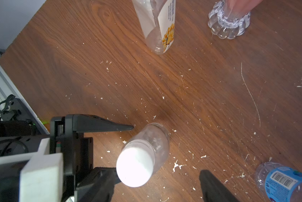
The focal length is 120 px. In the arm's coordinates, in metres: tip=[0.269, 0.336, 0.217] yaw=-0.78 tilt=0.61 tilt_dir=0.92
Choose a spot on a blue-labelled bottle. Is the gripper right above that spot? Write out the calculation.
Blue-labelled bottle: at (289, 185)
Spot straight below the gripper: (160, 142)
Error right in the image ≈ 0.206 m
Error up in the image ≈ -0.048 m
Image right, in the arm's axes = (cos(yaw), sin(yaw)) = (cos(-0.78), sin(-0.78)) = (0.711, -0.703)
Image up, in the arm's axes = (-sin(yaw), cos(yaw)) = (0.703, 0.711)
Move = error right × image right + error up × image up = 0.206 × (0.711, -0.703) + (-0.048) × (0.703, 0.711) = (0.113, -0.179) m
New position = tip + move = (0.269, 0.336) + (0.113, -0.179) = (0.382, 0.157) m
Distance to move = √(0.113² + (-0.179)²) = 0.212 m
Lined up (within 0.02 m)? 0.212 ≥ 0.02, so no
